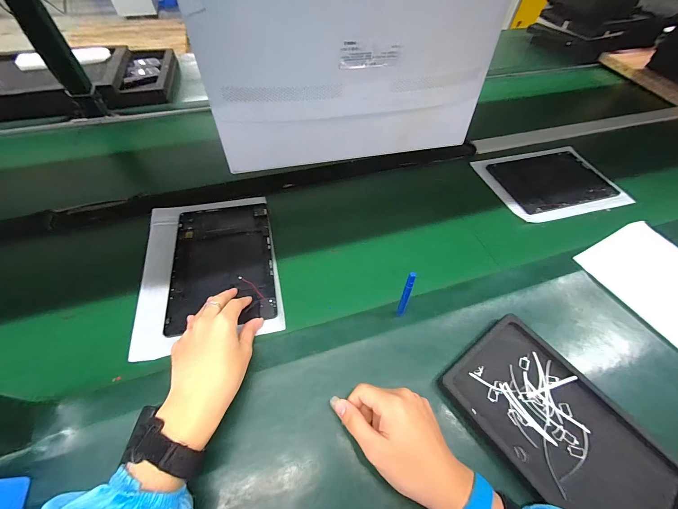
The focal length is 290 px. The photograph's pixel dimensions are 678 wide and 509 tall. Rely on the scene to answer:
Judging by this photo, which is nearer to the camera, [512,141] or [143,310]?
[143,310]

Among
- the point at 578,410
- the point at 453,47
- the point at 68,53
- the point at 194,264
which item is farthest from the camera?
the point at 68,53

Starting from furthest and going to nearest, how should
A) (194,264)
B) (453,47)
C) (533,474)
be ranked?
(194,264) → (453,47) → (533,474)

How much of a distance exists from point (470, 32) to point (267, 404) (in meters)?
0.558

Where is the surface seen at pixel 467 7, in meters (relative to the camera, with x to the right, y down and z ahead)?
(0.163, -0.313, 0.364)

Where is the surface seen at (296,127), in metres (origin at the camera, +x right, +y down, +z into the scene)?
(-0.066, -0.199, 0.452)

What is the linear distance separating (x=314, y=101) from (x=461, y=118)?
271 millimetres

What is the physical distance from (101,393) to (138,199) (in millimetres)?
342

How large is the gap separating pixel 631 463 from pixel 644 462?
1.3cm

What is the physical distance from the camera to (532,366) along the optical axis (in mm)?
375

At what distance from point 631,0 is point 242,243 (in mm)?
1307

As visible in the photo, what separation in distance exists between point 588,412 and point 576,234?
1.053 feet

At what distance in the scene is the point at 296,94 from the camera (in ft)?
1.277

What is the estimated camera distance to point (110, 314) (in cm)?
41.5

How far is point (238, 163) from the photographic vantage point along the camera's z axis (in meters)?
0.468

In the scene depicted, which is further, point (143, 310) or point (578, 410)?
point (143, 310)

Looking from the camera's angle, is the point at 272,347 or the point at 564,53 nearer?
the point at 272,347

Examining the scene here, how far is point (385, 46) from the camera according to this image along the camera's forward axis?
0.368 metres

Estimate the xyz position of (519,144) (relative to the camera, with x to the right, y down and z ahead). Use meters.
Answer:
(0.434, -0.265, 0.692)

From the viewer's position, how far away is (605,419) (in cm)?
33.6

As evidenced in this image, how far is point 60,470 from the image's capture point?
0.304 metres

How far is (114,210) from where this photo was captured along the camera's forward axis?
0.526 metres

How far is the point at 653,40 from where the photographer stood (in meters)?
0.916
